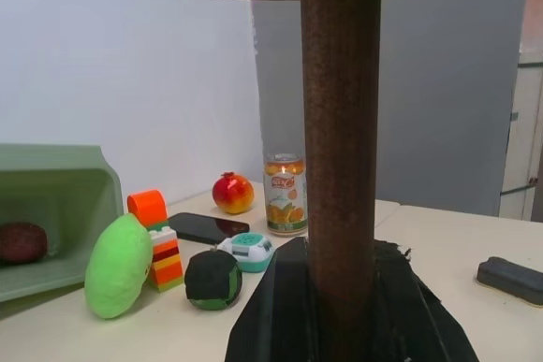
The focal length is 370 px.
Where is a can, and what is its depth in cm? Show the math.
Location: (286, 198)
Opposite edges: (283, 153), (288, 234)
Apparent size = sqrt((288 - 283)^2 + (234 - 153)^2) = 81 px
True size: about 11.8 cm
Depth = focal length * true size / apparent size = 370 * 11.8 / 81 = 53.9 cm
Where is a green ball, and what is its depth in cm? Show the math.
Location: (119, 264)
Opposite edges: (99, 316), (136, 219)
Apparent size = sqrt((136 - 99)^2 + (316 - 219)^2) = 104 px
True size: about 10.2 cm
Depth = focal length * true size / apparent size = 370 * 10.2 / 104 = 36.3 cm
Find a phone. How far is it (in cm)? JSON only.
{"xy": [198, 231], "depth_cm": 55.7}
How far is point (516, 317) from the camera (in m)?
0.349
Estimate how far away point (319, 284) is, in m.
0.070
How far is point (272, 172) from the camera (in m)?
0.519
